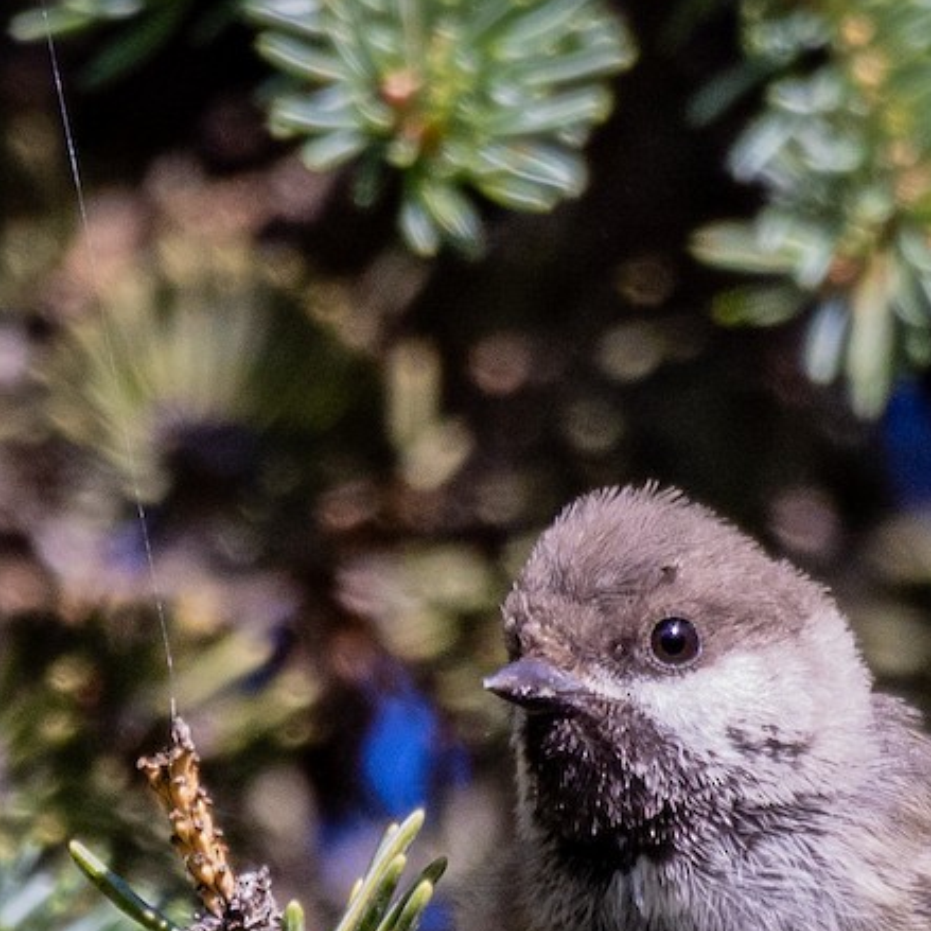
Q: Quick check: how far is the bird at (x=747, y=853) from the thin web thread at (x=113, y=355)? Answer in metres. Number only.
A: 0.080
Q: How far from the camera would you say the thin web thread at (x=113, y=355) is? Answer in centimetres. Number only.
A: 32.5
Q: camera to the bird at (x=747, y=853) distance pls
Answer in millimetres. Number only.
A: 325
